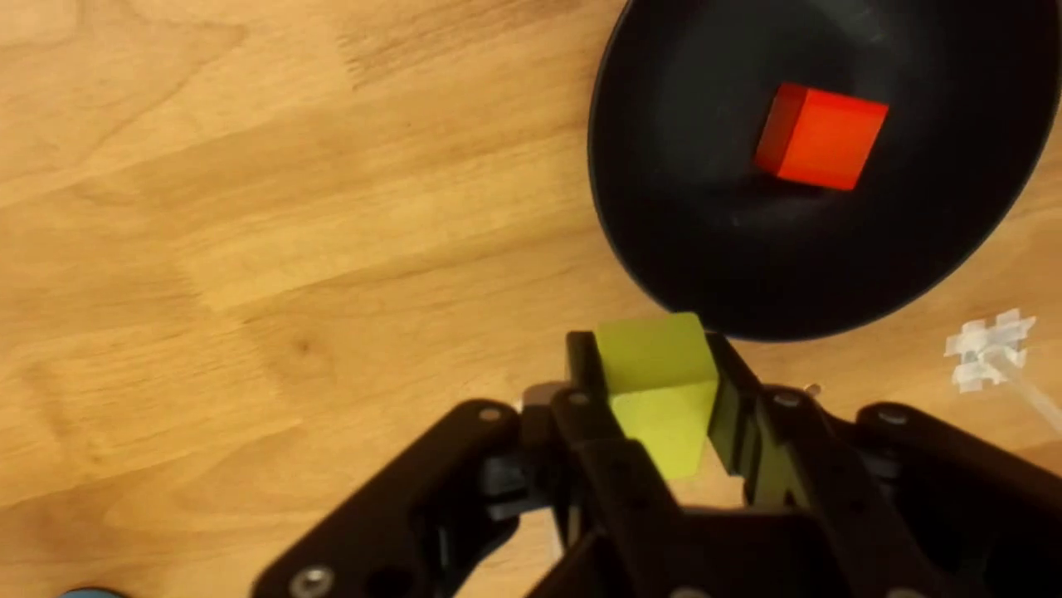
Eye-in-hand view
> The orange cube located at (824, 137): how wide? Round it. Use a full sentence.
Width-wise, the orange cube located at (824, 137) comes in at 4 centimetres.
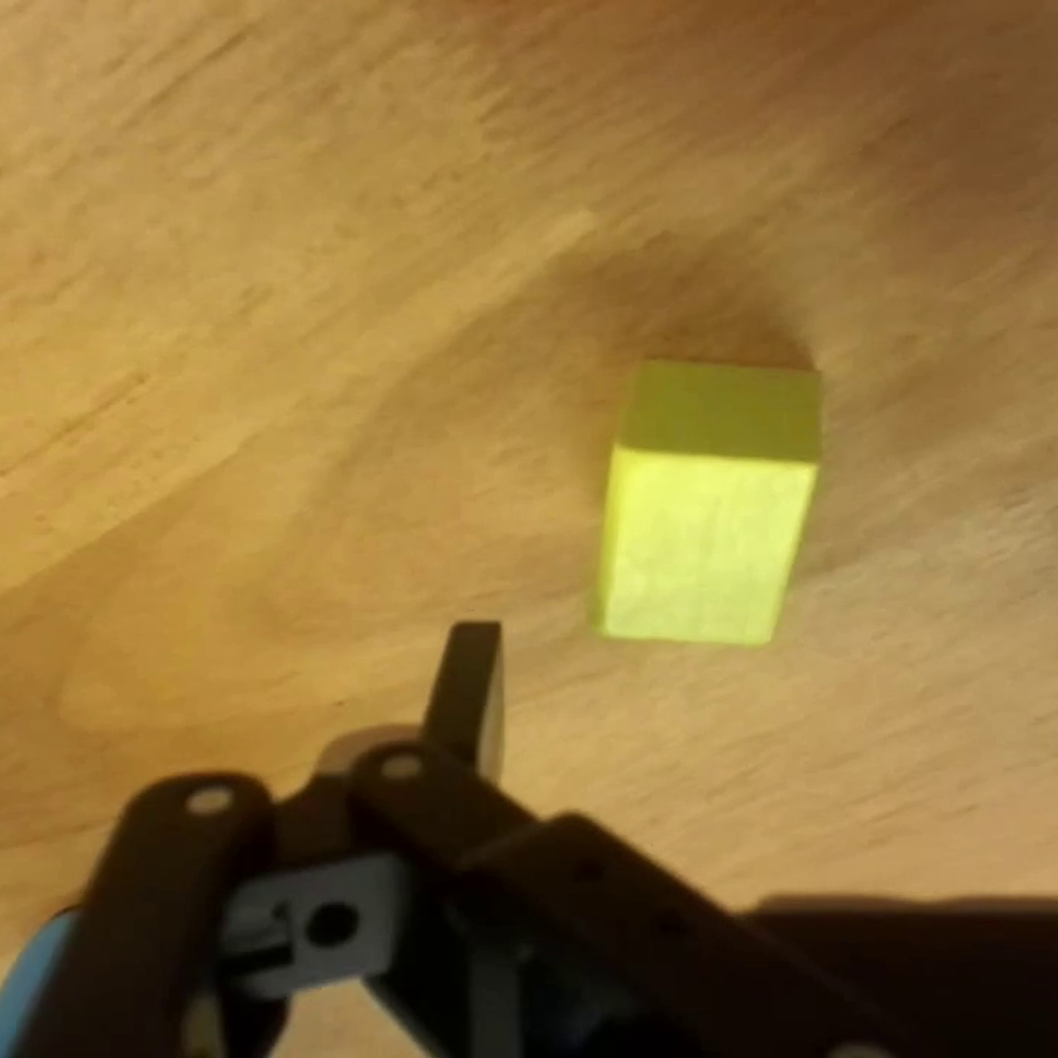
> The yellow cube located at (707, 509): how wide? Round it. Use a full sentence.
Width-wise, the yellow cube located at (707, 509) comes in at 3 centimetres.
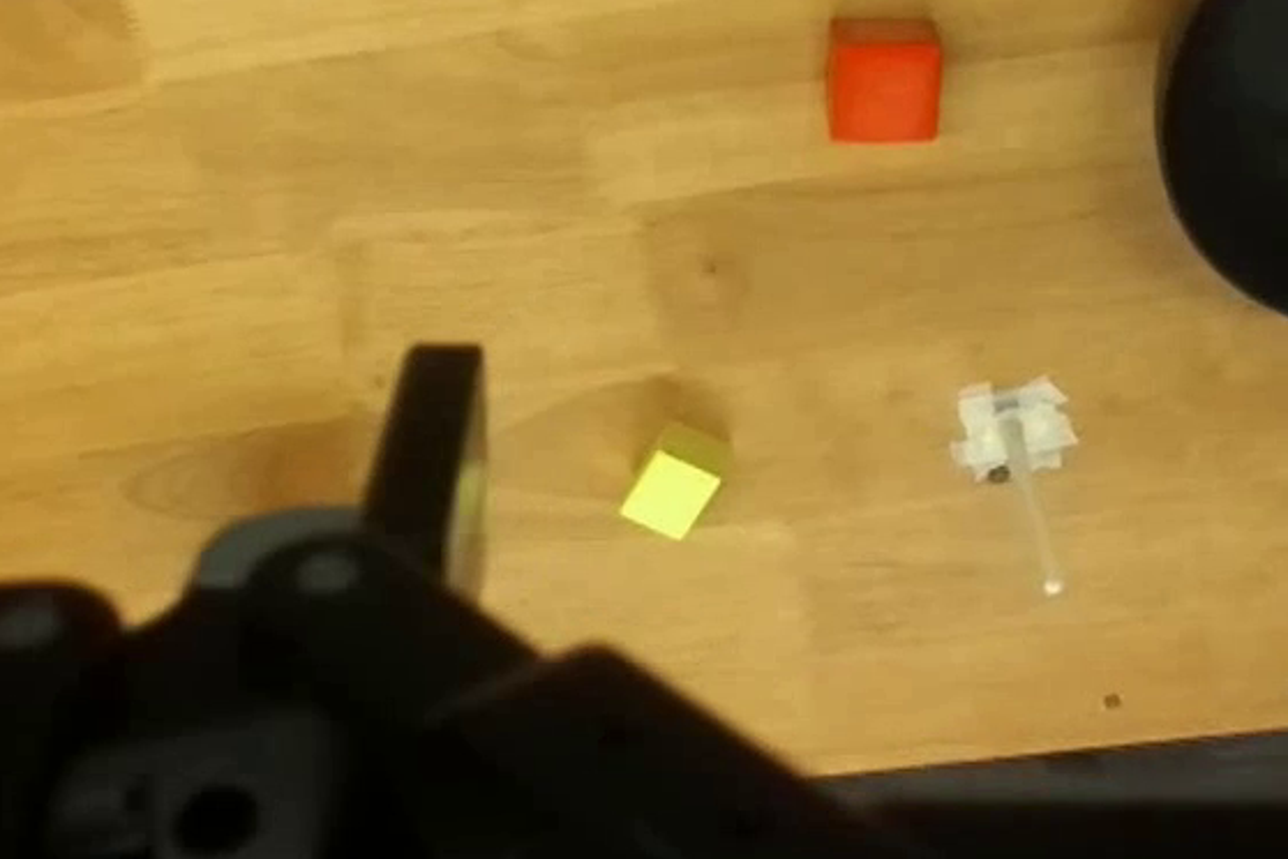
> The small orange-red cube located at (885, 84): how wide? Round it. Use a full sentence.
Width-wise, the small orange-red cube located at (885, 84) comes in at 4 centimetres.
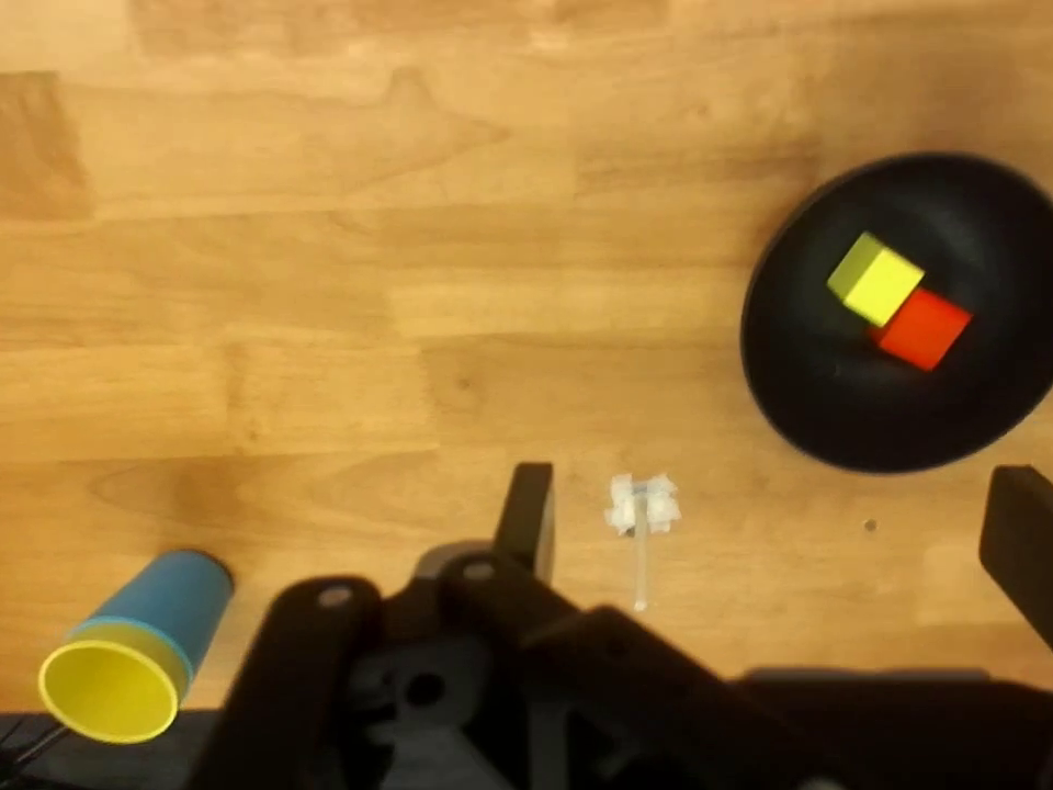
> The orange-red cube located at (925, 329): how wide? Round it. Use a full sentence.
Width-wise, the orange-red cube located at (925, 329) comes in at 4 centimetres.
